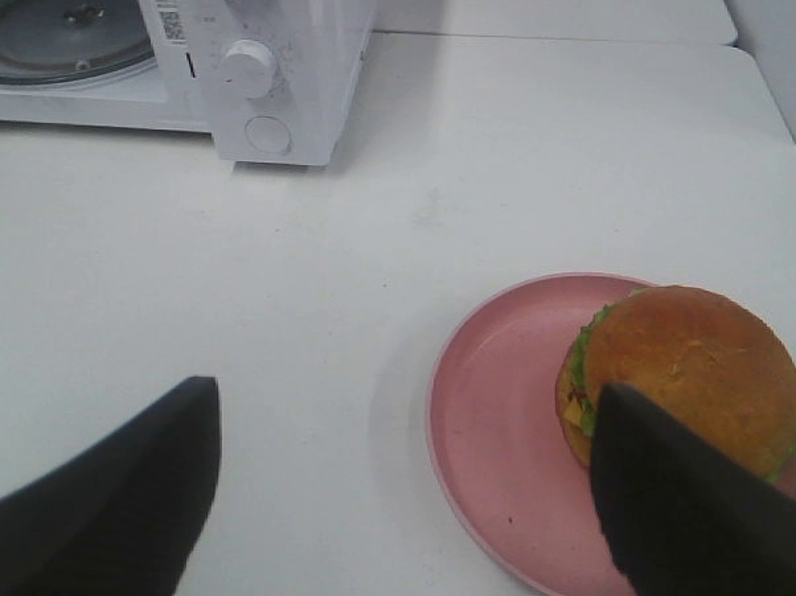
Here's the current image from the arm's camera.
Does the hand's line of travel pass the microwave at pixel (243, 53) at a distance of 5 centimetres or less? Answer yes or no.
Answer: No
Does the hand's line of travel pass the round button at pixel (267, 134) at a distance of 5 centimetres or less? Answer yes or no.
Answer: No
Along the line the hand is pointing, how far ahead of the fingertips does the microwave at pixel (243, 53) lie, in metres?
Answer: 0.368 metres or so.
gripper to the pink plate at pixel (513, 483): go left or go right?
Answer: Right for the pink plate at pixel (513, 483).
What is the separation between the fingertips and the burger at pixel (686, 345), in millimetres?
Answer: Estimated at 209 millimetres.
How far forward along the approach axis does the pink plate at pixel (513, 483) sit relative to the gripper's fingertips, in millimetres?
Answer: 181 millimetres from the fingertips.
